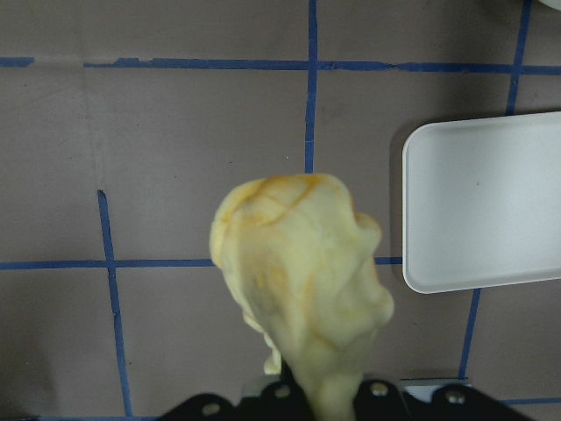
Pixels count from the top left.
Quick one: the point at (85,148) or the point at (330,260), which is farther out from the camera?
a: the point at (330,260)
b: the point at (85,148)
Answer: b
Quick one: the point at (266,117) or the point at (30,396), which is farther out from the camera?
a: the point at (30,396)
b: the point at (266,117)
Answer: a
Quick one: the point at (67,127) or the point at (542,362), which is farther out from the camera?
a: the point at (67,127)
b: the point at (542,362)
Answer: b
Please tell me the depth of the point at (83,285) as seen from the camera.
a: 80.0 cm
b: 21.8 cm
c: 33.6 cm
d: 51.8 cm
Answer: d
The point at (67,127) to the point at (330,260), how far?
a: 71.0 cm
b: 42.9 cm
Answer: b
